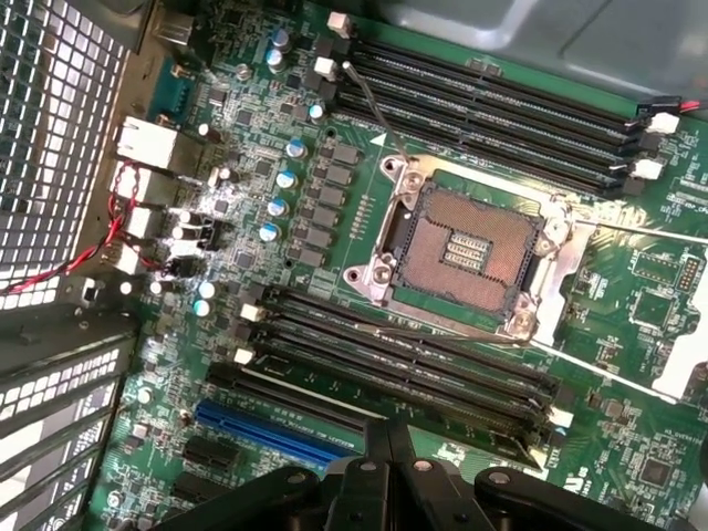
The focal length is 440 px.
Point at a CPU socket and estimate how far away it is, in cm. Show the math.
Position in the image: (488, 259)
Endpoints: (381, 224), (560, 281)
Span in pixels = sqrt((560 - 381)^2 + (281 - 224)^2) = 188 px
Actual span ≈ 8.6 cm
Depth = focal length * actual span / span in pixels = 440 * 8.6 / 188 = 20.1 cm
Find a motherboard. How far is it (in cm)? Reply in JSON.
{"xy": [490, 282], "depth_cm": 20.7}
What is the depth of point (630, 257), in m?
0.204
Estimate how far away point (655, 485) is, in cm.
20.8
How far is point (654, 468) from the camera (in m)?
0.208
